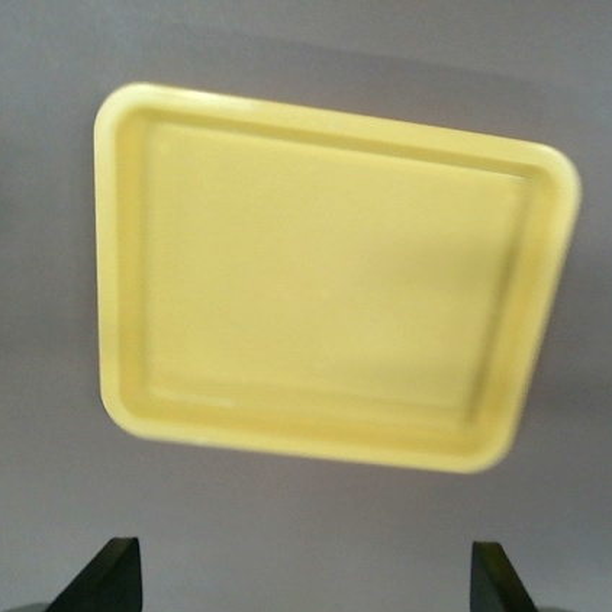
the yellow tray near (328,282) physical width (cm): 33.7
